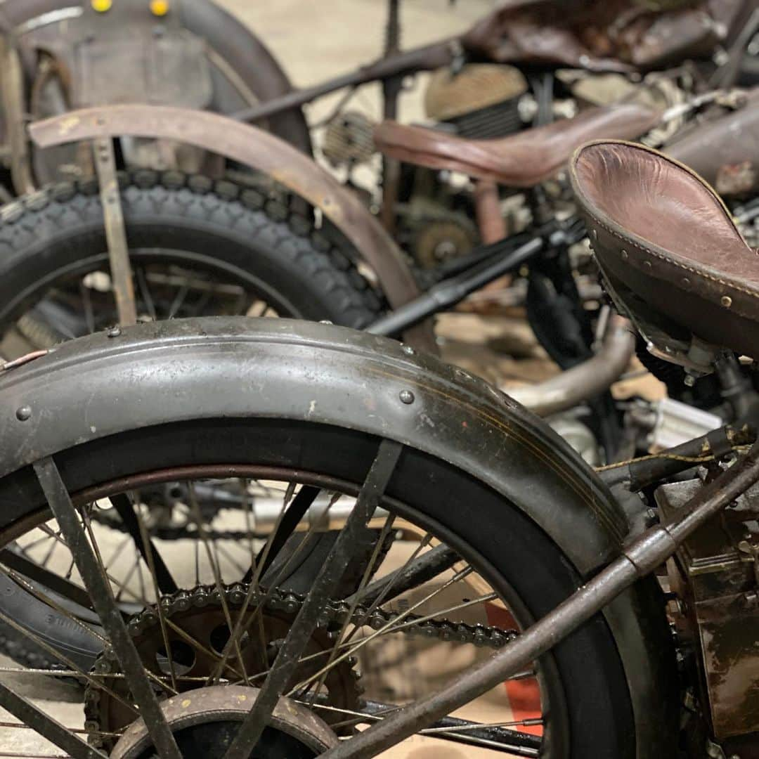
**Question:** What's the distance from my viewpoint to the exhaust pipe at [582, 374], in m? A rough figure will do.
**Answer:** 2.06 m.

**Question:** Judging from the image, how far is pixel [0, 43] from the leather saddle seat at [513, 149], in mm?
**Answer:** 859 mm.

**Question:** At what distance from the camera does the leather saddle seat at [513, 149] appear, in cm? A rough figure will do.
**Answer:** 208 cm.

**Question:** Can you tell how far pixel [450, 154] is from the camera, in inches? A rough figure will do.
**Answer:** 81 in.

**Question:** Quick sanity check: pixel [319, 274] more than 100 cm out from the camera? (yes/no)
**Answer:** Yes.

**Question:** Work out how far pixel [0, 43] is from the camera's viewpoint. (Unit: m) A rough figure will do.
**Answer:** 2.37 m.

